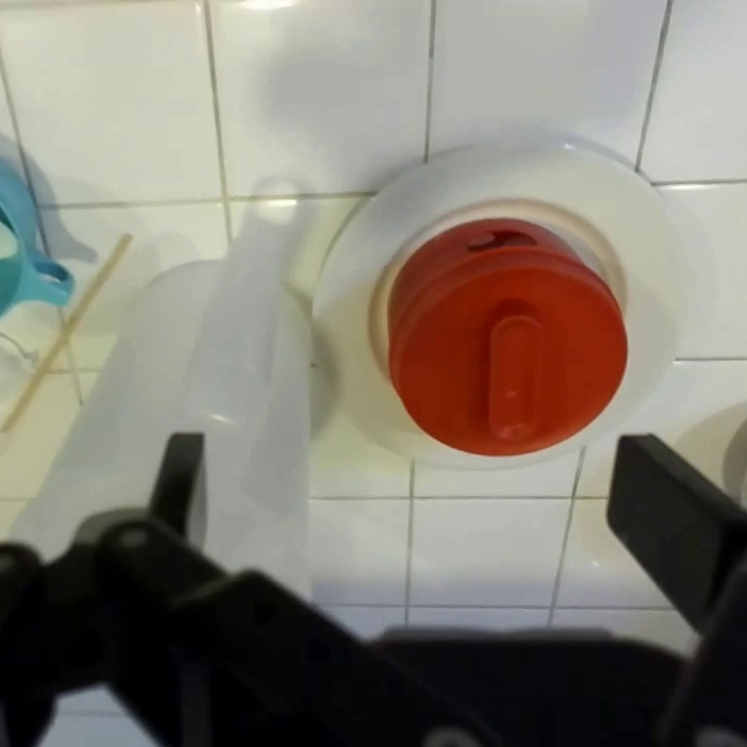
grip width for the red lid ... 112 mm
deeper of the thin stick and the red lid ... The thin stick
